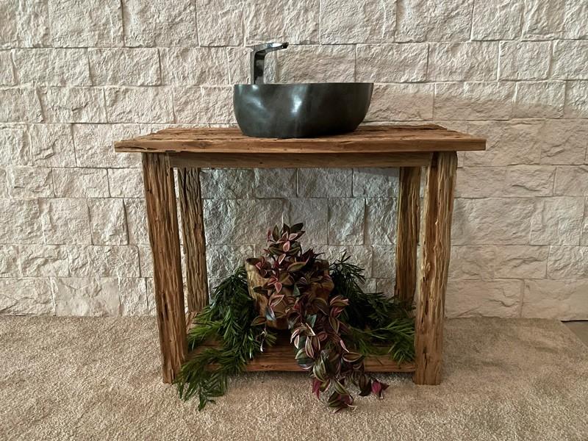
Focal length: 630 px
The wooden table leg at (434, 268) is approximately 7 centimetres in width.
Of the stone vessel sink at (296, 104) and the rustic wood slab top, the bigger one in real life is the rustic wood slab top.
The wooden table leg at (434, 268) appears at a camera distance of 177 centimetres.
